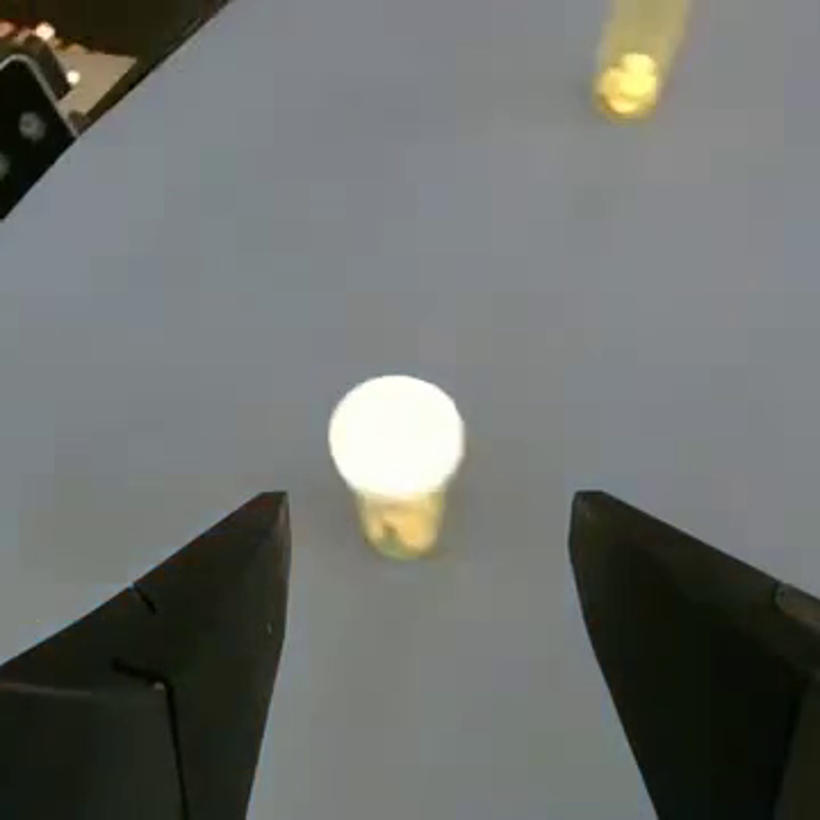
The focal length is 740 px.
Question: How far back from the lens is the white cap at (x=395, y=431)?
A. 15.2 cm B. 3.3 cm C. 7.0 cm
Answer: A

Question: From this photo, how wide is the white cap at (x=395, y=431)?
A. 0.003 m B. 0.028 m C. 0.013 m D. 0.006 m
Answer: B

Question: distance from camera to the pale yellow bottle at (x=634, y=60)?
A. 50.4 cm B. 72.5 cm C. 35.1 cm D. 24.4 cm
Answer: D

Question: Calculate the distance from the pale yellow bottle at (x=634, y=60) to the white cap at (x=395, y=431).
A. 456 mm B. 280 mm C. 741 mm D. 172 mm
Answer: D

